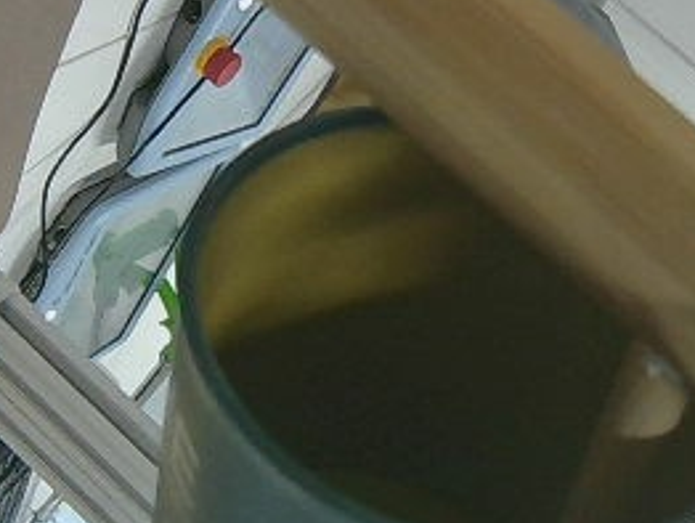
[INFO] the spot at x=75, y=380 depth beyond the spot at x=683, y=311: 46.0cm
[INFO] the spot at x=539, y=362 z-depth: 18.1cm
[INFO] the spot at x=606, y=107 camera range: 14.2cm
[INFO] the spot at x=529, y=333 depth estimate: 17.9cm
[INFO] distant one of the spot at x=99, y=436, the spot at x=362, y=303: the spot at x=99, y=436
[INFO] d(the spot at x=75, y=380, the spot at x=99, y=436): 3.0cm
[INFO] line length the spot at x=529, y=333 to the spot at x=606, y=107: 4.6cm
